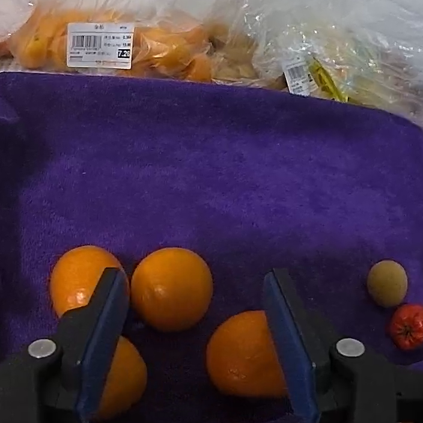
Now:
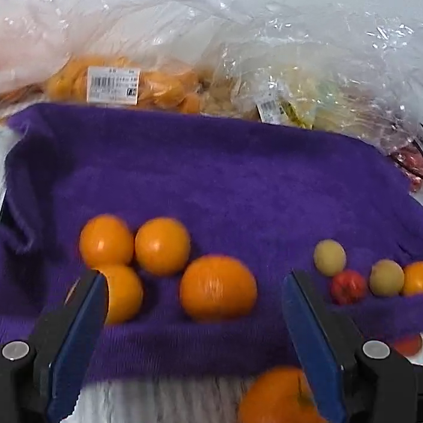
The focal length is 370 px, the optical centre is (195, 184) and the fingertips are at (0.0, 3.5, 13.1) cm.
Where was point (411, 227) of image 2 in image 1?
out of view
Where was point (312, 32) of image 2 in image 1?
out of view
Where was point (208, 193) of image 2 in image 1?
[226, 190]
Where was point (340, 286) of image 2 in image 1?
[402, 325]
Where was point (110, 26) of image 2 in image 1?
out of view
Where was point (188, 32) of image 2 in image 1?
out of view
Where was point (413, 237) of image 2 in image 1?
out of view
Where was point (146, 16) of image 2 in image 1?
out of view
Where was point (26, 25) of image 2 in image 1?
out of view
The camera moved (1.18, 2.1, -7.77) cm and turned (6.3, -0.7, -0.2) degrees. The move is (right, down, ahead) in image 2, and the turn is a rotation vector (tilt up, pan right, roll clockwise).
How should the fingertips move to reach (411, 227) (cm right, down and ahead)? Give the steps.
In image 1: out of view, so can't triangulate
Depth by eye ≈ 28.1 cm
Right of the camera ≈ 18.8 cm
Down from the camera ≈ 3.8 cm
From the fingertips = (right, down, depth) − fingertips = (18.8, 3.8, 28.1) − (0.0, 3.5, 13.1) = (18.8, 0.3, 15.0) cm
Would the fingertips close on that exact spot? no
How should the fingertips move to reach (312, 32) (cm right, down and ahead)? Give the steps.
In image 1: out of view, so can't triangulate
Depth by eye ≈ 29.6 cm
Right of the camera ≈ 10.4 cm
Down from the camera ≈ -13.4 cm
From the fingertips = (right, down, depth) − fingertips = (10.4, -13.4, 29.6) − (0.0, 3.5, 13.1) = (10.4, -16.9, 16.5) cm
Would the fingertips close on that exact spot? no
